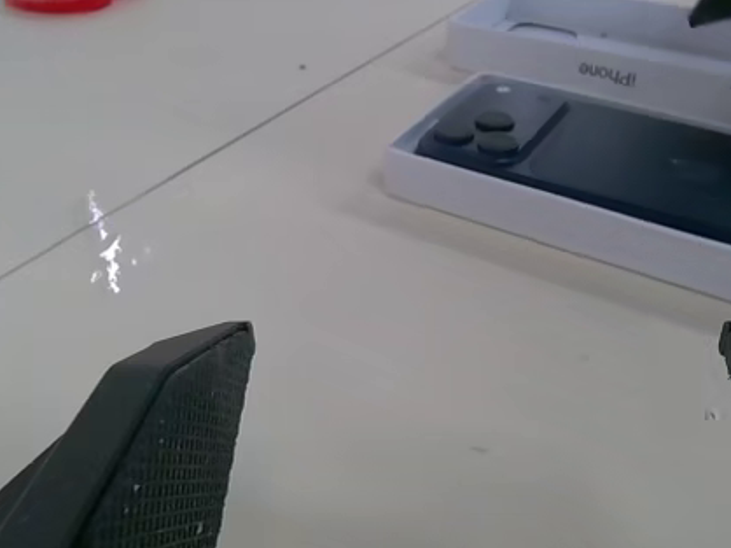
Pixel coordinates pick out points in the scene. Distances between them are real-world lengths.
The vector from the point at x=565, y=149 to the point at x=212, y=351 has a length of 8 inches.
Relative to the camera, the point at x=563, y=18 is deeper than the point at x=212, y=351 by 13 inches.
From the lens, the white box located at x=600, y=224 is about 9 inches away.
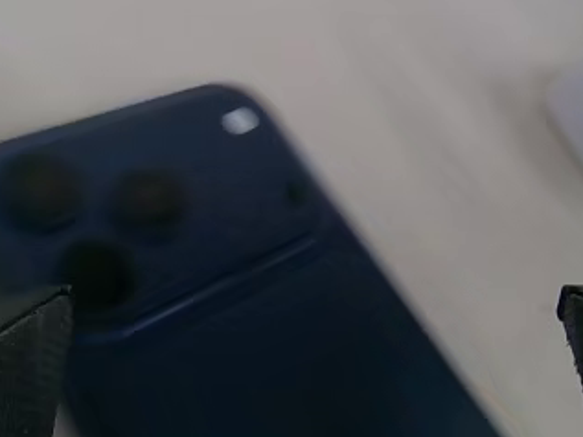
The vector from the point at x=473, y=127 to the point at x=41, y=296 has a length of 6 inches.
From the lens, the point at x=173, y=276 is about 5 inches away.
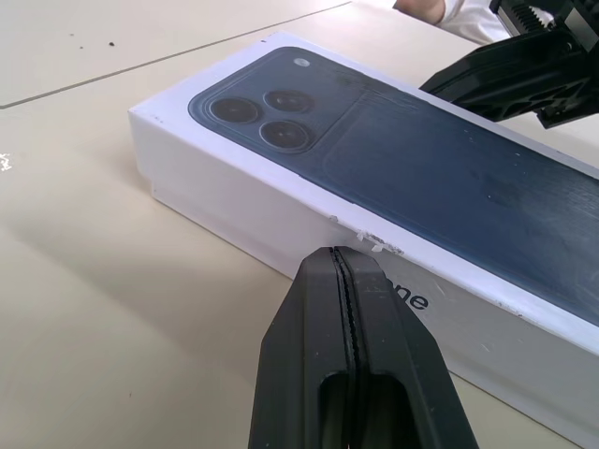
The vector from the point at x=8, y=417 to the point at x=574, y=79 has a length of 8 inches.
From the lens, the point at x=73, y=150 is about 6 inches away.
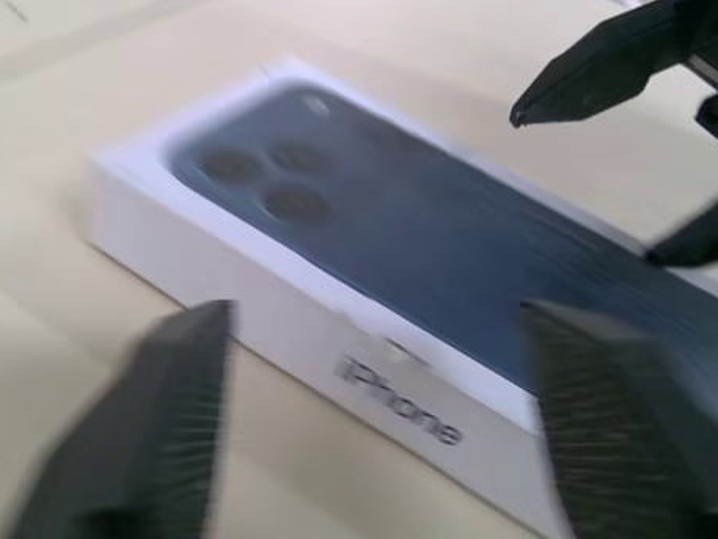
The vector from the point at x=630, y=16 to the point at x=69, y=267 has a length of 7 inches.
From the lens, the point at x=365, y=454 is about 6 inches away.
